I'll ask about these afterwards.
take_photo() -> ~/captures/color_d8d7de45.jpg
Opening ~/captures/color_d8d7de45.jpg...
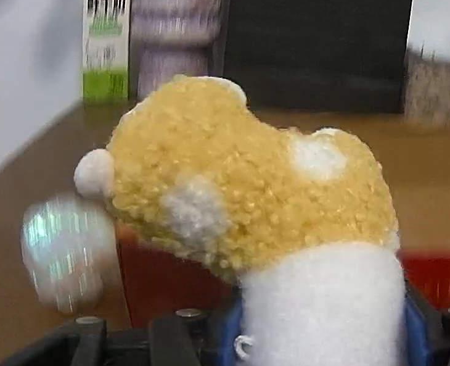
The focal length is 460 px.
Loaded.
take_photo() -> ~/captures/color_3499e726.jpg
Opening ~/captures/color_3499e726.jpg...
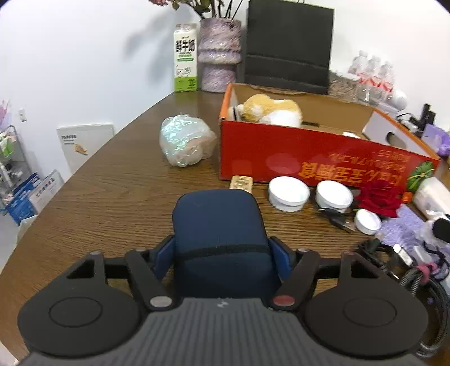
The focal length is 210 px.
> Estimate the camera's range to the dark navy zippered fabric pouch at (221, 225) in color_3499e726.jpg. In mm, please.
around 141 millimetres
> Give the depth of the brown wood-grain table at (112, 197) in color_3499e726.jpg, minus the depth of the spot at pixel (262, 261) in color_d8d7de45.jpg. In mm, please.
88 millimetres
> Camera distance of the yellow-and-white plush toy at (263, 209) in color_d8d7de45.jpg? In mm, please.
around 127 millimetres
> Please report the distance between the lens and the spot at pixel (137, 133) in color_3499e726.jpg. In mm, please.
around 352 millimetres
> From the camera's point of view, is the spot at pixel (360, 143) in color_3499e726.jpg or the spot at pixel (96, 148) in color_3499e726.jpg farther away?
the spot at pixel (96, 148) in color_3499e726.jpg
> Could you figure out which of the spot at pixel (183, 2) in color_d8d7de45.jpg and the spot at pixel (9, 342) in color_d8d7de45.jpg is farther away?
the spot at pixel (183, 2) in color_d8d7de45.jpg
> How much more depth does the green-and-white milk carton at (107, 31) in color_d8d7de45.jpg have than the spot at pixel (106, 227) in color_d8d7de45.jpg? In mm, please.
around 376 millimetres
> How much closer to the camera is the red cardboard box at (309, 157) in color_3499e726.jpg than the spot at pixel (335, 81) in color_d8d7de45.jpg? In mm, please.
427 millimetres
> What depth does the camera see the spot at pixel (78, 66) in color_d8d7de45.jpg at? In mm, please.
around 783 millimetres
